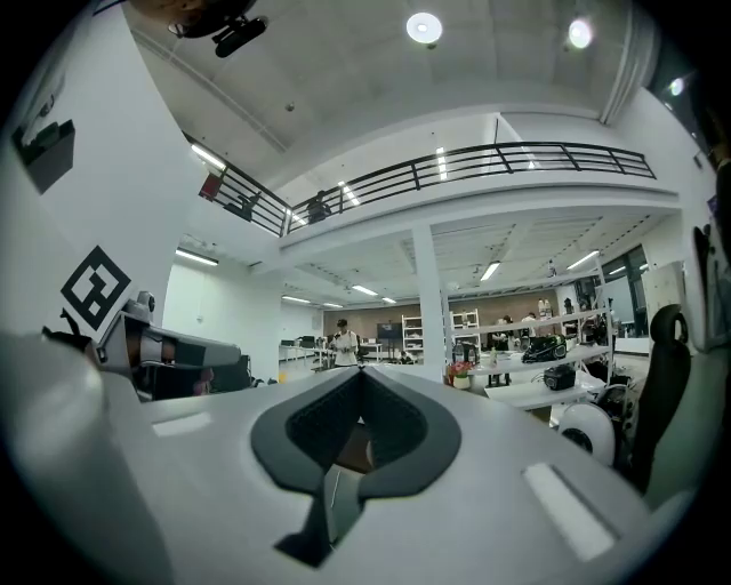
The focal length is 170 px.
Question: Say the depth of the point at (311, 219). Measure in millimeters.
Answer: 2899 mm

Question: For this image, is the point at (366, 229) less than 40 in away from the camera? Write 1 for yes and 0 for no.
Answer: 0

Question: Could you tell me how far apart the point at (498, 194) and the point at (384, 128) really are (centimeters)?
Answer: 230.4 cm

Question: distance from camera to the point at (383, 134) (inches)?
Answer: 96.7 in

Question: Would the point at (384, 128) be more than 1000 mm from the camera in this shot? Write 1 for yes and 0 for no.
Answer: 1

